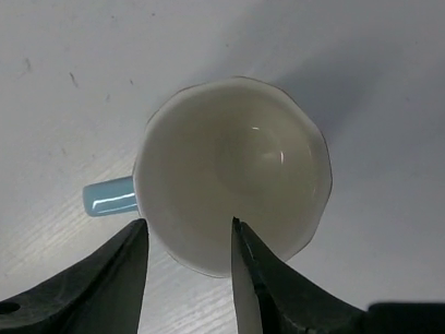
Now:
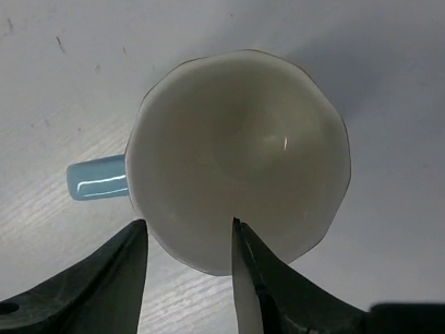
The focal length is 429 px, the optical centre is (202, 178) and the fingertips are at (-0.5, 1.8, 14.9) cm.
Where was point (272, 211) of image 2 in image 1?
[268, 218]
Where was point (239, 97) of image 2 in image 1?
[235, 119]
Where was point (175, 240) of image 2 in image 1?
[180, 247]
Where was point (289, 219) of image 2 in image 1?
[282, 223]
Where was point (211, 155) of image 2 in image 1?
[212, 172]
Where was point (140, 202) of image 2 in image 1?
[148, 214]
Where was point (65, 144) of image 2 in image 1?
[81, 170]
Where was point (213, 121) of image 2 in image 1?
[212, 141]
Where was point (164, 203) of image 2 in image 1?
[170, 215]
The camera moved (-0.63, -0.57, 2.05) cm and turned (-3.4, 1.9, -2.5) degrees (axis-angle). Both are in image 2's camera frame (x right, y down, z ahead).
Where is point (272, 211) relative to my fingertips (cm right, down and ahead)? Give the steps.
In image 1: (268, 218)
Lens distortion: small
Without the rotation = (268, 218) rotated by (3.4, -1.9, 2.5) degrees = (252, 195)
Parallax in x = 252 - 272 = -20 px
Pixels from centre = 252 - 202 = 50 px
Depth = (focal length · move right - pixels from centre · move ahead) / parallax = (429 · (-0.63) - 50 · 2.05) / (-20) = (-270.27 - 102.5) / (-20) = -372.77 / (-20) = 18.6 cm
Right of the camera = (x - centre x) · depth / focal length = (272 - 202) · 18.6 / 429 = 3.0 cm
Down from the camera = (y - centre y) · depth / focal length = (211 - 178) · 18.6 / 429 = 1.4 cm
Offset = (right, down, depth) - fingertips = (3.0, 1.4, 18.6) - (-0.5, 1.8, 14.9) = (3.5, -0.4, 3.7) cm
Between the fingers? no
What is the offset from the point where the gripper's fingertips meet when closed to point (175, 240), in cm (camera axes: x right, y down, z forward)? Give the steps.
In image 1: (180, 247)
Lens distortion: small
Without the rotation = (180, 247) rotated by (3.4, -1.9, 2.5) degrees = (164, 220)
Parallax in y = 220 - 240 = -20 px
Pixels from centre = 220 - 178 = 42 px
Depth = (focal length · move down - pixels from centre · move ahead) / parallax = (429 · (-0.57) - 42 · 2.05) / (-20) = (-244.53 - 86.1) / (-20) = -330.63 / (-20) = 16.5 cm
Right of the camera = (x - centre x) · depth / focal length = (175 - 202) · 16.5 / 429 = -1.0 cm
Down from the camera = (y - centre y) · depth / focal length = (240 - 178) · 16.5 / 429 = 2.4 cm
Offset = (right, down, depth) - fingertips = (-1.0, 2.4, 16.5) - (-0.5, 1.8, 14.9) = (-0.5, 0.6, 1.6) cm
Between the fingers? maybe
